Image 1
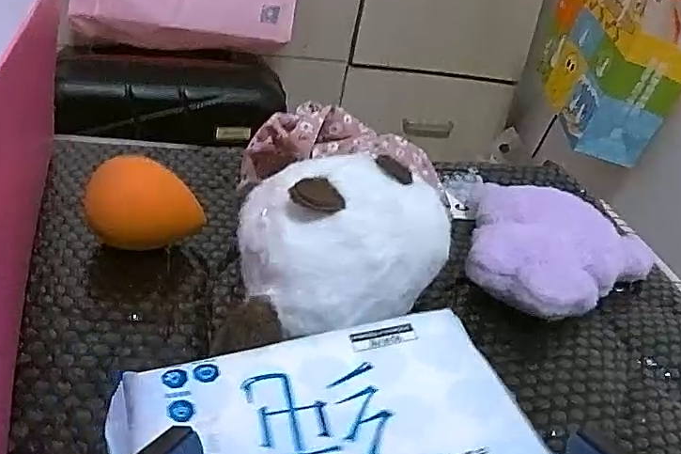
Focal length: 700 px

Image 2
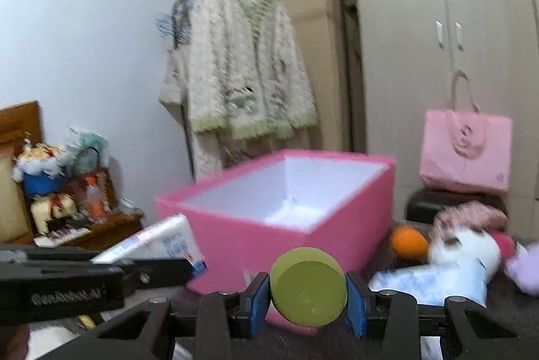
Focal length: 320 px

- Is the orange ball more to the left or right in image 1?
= left
